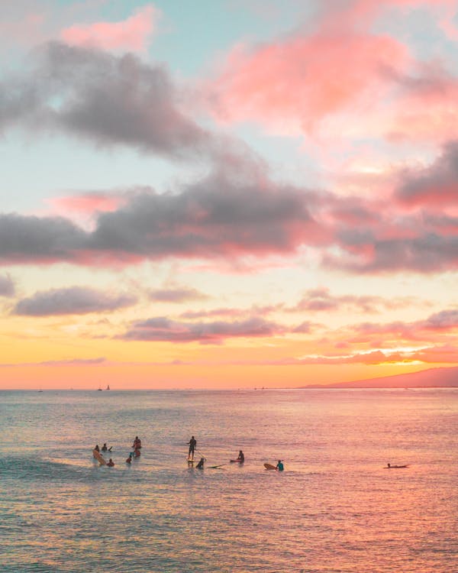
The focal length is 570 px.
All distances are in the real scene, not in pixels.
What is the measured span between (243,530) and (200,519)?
4.53 m

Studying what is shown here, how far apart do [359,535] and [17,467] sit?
46.0 meters

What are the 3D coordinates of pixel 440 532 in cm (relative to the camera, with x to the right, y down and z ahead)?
(1520, 1767, 4109)

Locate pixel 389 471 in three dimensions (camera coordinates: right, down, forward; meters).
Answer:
(19.16, 21.99, 68.06)

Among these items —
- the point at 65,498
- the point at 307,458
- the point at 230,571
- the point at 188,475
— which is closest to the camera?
the point at 230,571

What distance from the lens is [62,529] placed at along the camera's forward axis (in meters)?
40.7

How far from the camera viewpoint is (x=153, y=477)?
62.7 m

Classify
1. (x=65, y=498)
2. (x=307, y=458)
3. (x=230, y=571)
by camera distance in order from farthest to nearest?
(x=307, y=458)
(x=65, y=498)
(x=230, y=571)

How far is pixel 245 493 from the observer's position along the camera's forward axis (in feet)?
179

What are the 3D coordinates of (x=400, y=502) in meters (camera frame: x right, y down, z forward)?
(15.20, 19.13, 50.62)

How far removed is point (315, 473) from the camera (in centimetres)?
6588

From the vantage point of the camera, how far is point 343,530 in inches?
1613

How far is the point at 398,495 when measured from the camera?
5350 centimetres

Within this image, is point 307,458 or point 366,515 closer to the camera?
point 366,515

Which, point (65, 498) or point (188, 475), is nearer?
point (65, 498)

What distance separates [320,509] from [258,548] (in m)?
11.8

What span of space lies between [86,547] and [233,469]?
34.9 metres

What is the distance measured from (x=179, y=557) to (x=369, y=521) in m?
16.4

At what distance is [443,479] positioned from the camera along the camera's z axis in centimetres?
6269

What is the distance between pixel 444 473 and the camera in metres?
66.9

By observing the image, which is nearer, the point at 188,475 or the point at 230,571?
the point at 230,571

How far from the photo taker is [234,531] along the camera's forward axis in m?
40.7

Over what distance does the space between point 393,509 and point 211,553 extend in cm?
1919
